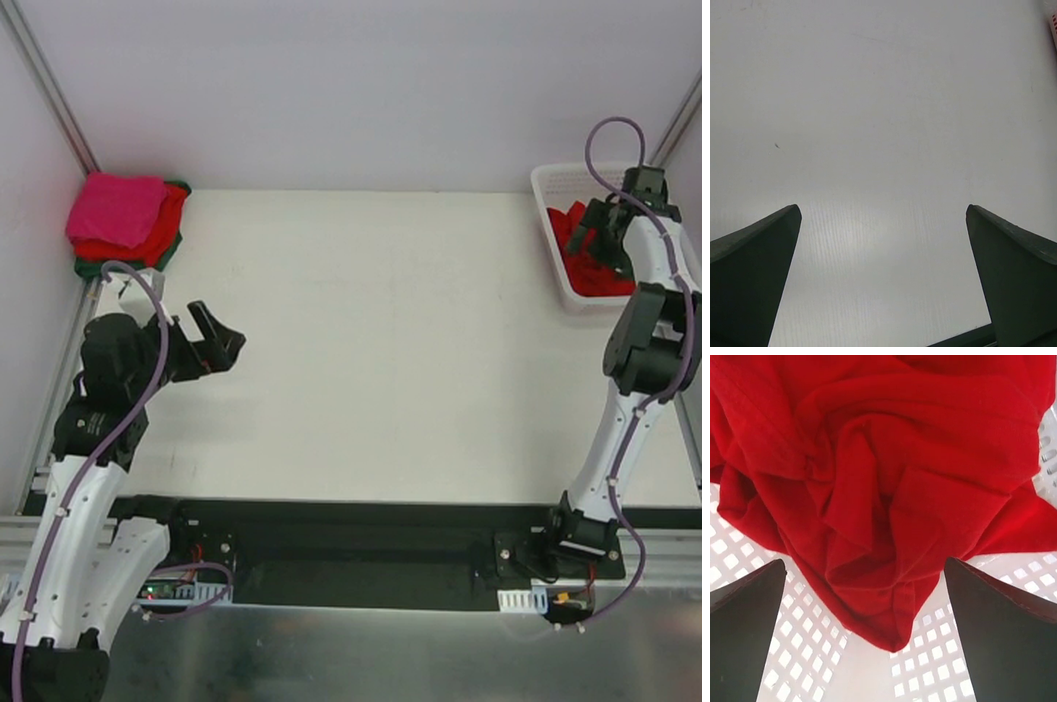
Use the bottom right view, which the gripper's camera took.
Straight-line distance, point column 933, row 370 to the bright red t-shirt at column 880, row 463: 4.6 cm.
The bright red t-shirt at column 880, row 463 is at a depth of 14.0 cm.
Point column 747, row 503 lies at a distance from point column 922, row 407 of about 11.2 cm.
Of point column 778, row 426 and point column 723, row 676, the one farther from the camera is point column 778, row 426.
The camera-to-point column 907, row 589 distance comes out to 17.4 cm.
